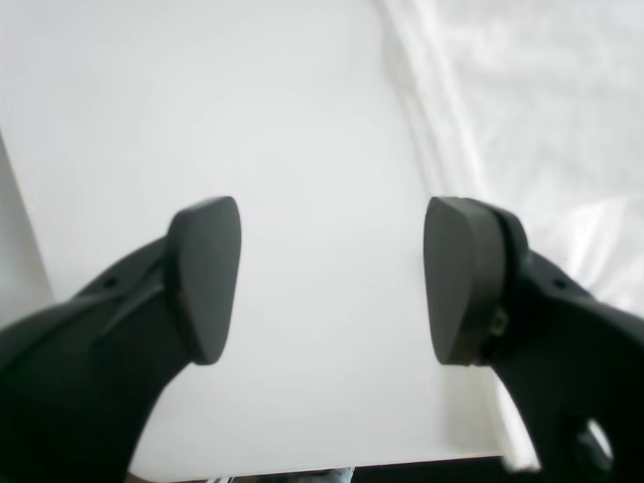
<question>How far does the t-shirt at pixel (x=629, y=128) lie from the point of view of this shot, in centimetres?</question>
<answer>18.6</answer>
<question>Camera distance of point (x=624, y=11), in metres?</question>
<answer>0.182</answer>
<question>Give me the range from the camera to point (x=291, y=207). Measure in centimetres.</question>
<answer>25.3</answer>
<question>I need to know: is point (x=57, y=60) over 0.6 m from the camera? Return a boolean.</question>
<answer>False</answer>
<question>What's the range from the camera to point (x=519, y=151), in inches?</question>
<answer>8.0</answer>
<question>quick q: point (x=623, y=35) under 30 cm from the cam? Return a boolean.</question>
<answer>True</answer>
